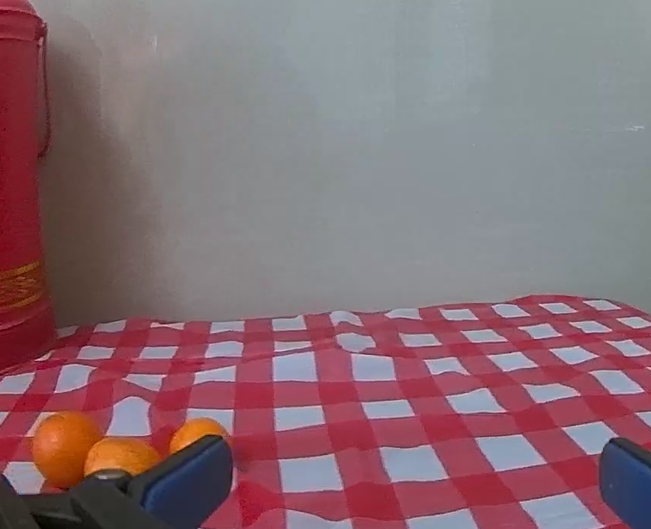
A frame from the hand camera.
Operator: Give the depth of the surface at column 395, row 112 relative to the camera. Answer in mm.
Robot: 537 millimetres
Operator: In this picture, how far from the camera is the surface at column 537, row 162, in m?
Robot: 0.560 metres
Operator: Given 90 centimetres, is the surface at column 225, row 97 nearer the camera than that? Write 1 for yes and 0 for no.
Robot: 1
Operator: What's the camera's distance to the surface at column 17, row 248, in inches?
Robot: 16.4 inches
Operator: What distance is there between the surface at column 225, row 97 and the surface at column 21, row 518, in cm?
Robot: 48.9 centimetres
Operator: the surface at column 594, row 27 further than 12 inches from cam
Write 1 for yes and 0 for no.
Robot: 1
